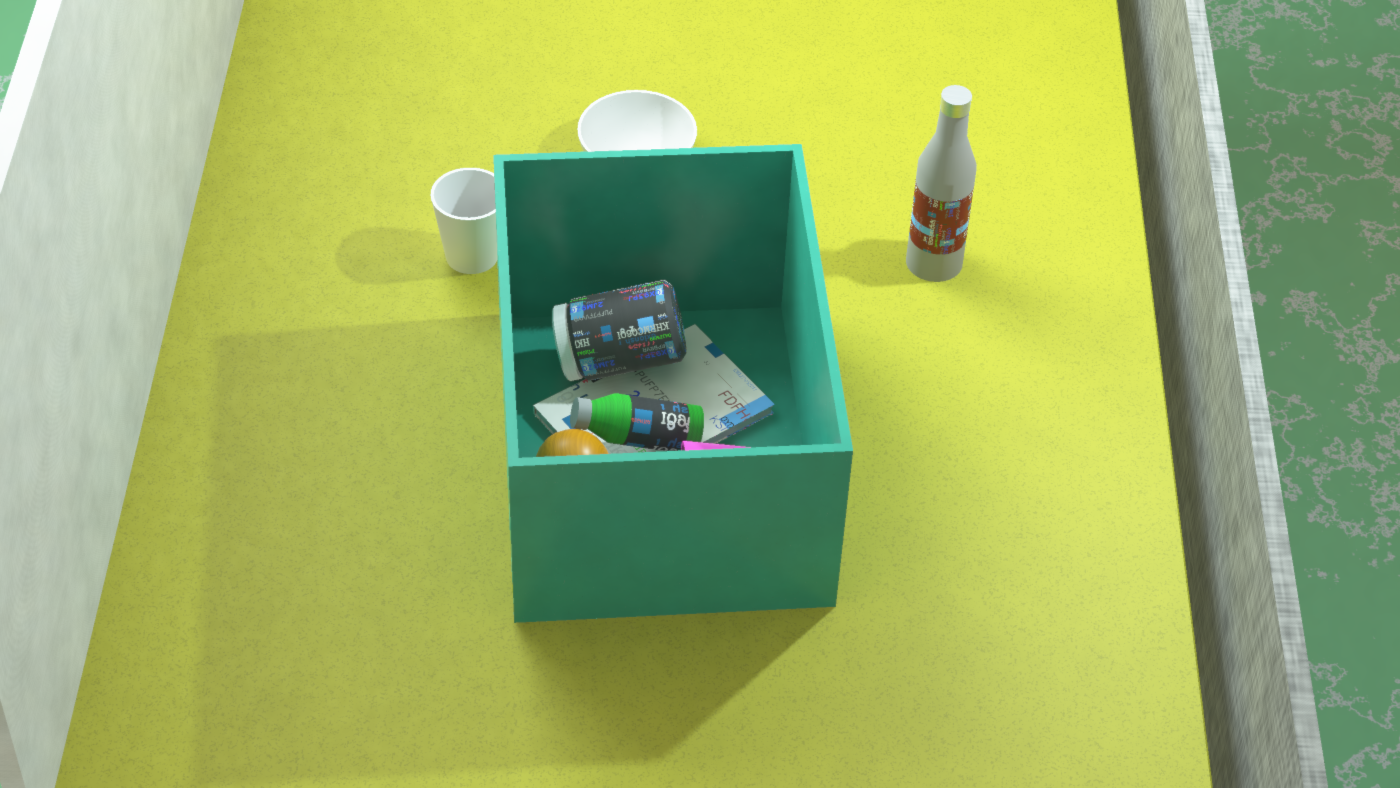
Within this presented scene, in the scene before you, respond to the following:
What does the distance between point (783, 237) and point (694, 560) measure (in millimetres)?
410

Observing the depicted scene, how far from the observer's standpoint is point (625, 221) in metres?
2.571

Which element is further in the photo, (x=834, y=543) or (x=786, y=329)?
(x=786, y=329)

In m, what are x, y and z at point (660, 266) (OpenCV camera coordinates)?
(-0.040, -0.129, 2.622)

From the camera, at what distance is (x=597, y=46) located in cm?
296.0

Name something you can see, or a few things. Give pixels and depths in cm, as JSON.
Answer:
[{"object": "jar", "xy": [619, 331], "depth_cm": 252.7}, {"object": "cup", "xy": [467, 218], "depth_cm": 263.2}]

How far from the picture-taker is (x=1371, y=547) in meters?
3.420

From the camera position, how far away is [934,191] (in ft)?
8.617

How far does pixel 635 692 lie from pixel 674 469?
226 mm

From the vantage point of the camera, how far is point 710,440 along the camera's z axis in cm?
254.2

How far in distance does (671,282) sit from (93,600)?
0.663m

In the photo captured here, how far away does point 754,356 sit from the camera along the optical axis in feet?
8.634

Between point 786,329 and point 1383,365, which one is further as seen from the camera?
point 1383,365

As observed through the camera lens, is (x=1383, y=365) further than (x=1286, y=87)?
No

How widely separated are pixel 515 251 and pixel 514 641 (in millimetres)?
424

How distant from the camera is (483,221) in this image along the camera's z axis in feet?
8.656

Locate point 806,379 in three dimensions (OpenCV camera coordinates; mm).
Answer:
(102, -14, 2494)

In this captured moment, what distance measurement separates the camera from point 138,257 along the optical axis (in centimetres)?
249.9
